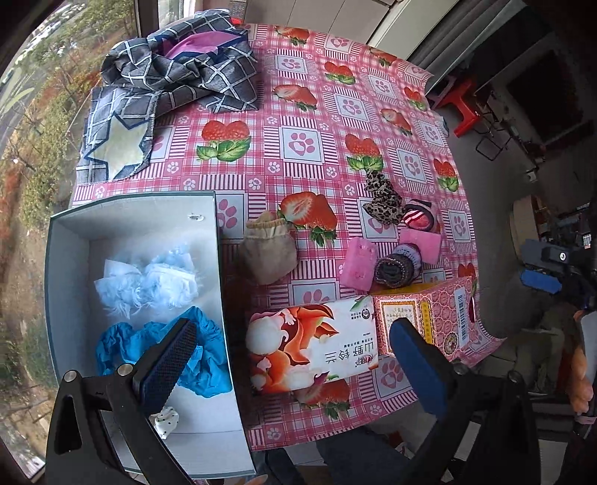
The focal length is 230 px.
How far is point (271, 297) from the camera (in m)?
0.286
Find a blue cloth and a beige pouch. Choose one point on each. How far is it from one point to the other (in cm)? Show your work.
Blue cloth: at (206, 374), depth ≈ 19.9 cm
Beige pouch: at (268, 248), depth ≈ 26.1 cm
Gap in the image plane ≈ 14.3 cm
Depth gap = 26.1 − 19.9 = 6.2 cm
Total distance = √(gap in the image plane² + depth gap²) = √(14.3² + 6.2²) = 15.6 cm
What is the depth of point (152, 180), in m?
0.270
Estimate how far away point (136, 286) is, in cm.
20.6
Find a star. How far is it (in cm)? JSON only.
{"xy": [121, 150], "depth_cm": 24.8}
